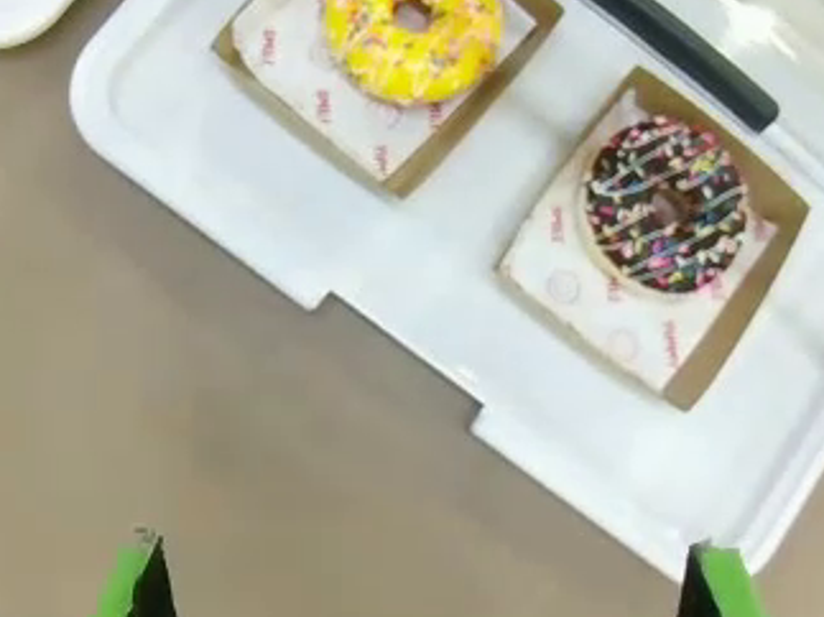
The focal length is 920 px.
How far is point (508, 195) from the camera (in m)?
0.493
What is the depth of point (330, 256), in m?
0.480
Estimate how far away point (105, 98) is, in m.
0.456
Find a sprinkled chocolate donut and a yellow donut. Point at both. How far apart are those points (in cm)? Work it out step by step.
Sprinkled chocolate donut: pixel (664, 192), depth ~ 47.4 cm
Yellow donut: pixel (401, 65), depth ~ 46.1 cm
Difference in the image plane ~ 15.3 cm
Depth difference = 47.4 - 46.1 = 1.3 cm
Distance = sqrt(difference in the image plane**2 + depth difference**2) = sqrt(15.3**2 + 1.3**2) = 15.4 cm
